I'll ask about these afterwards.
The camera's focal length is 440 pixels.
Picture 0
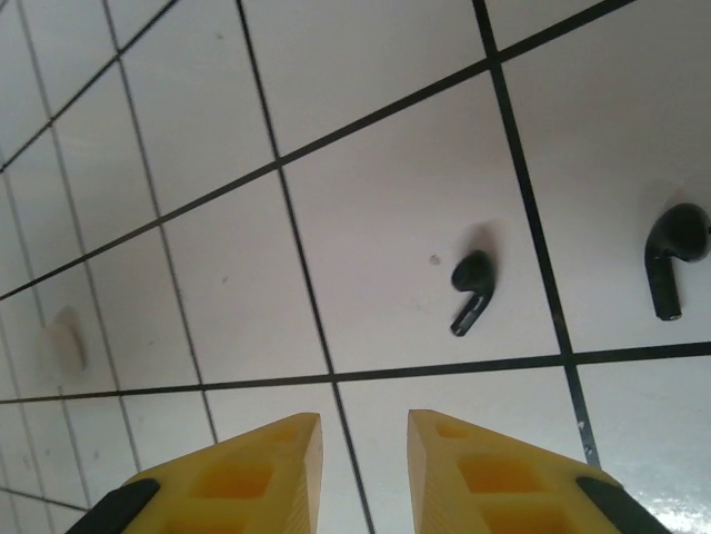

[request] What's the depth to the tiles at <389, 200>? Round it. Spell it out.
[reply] Seven inches
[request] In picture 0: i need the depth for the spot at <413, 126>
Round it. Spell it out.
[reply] Six inches
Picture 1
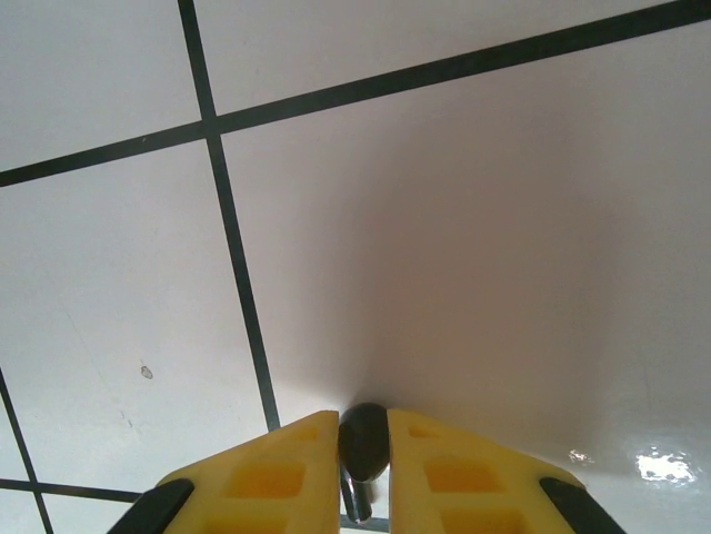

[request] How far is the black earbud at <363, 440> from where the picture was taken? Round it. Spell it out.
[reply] Four inches
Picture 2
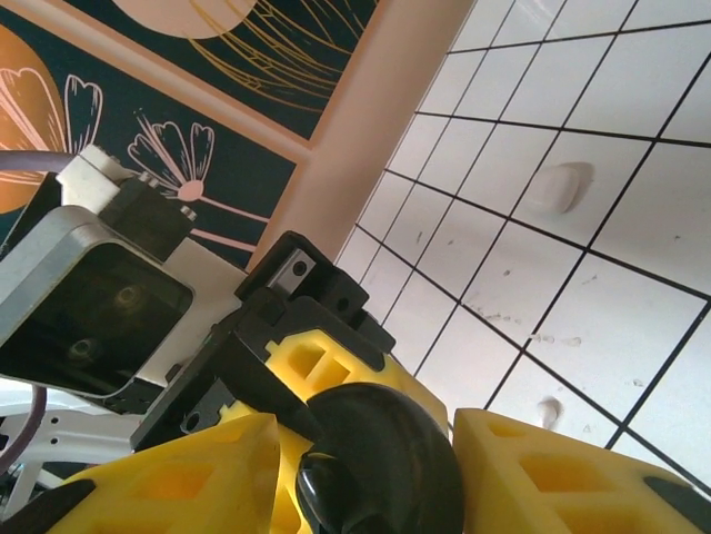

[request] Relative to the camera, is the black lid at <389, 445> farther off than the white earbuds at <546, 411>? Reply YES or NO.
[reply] NO
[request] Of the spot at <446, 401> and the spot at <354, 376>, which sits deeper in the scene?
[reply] The spot at <446, 401>
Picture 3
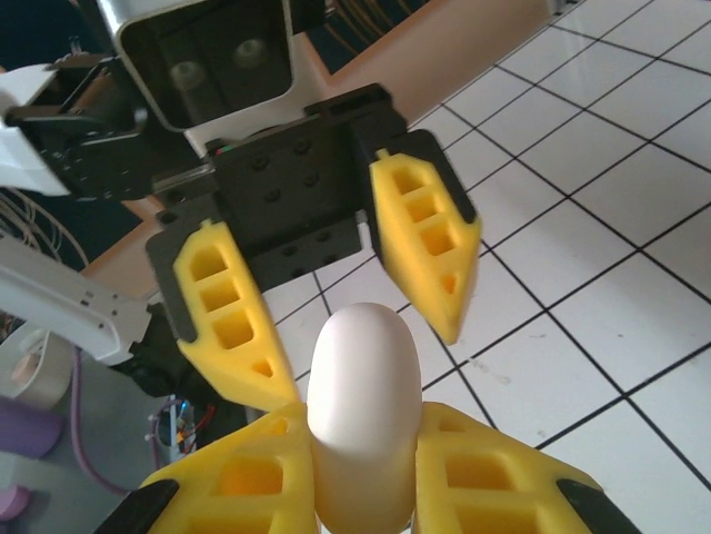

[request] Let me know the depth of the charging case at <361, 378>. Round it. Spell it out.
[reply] Three inches
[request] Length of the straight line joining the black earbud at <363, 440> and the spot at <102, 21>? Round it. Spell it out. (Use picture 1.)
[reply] Four inches
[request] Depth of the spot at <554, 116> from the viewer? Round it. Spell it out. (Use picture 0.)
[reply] Five inches
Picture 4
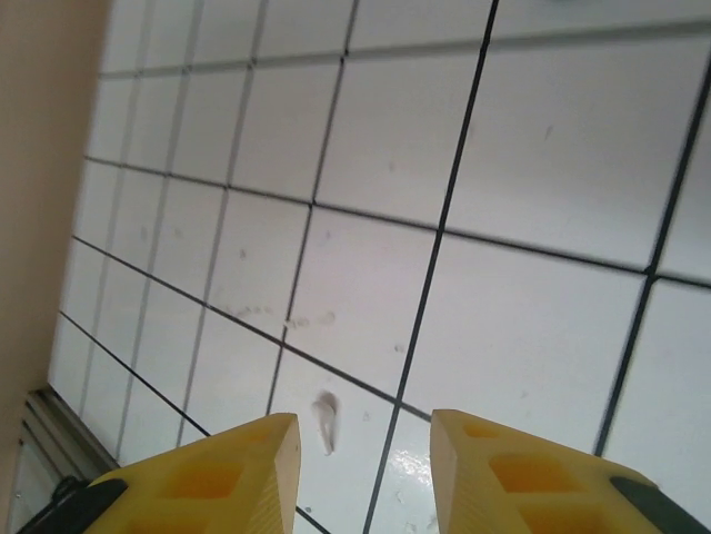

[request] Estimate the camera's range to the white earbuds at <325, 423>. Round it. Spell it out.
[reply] Eleven inches
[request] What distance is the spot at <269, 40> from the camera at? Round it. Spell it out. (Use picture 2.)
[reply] Twenty-six inches
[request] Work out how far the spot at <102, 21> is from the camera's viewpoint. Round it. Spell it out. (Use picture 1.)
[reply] Four inches
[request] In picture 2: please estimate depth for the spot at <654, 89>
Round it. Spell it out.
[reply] Fourteen inches
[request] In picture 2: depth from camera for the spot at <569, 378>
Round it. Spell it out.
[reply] Thirteen inches
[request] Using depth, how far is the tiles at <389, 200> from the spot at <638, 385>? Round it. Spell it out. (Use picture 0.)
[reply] Four inches
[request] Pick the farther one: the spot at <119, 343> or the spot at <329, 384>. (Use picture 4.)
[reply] The spot at <119, 343>
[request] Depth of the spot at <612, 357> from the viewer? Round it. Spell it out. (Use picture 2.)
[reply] Twelve inches
